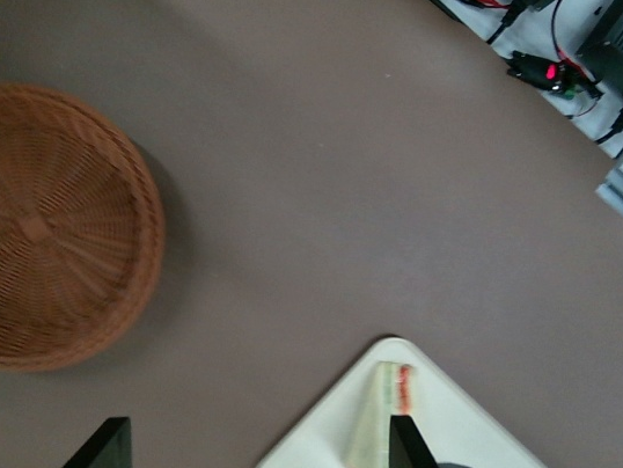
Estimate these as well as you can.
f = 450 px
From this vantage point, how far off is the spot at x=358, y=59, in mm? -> 517 mm
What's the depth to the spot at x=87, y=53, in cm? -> 49.9 cm
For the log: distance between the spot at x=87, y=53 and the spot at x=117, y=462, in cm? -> 49.0 cm
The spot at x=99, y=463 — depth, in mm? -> 118 mm
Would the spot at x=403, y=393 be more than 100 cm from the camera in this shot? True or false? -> false
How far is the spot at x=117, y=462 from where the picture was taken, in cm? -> 13.1 cm
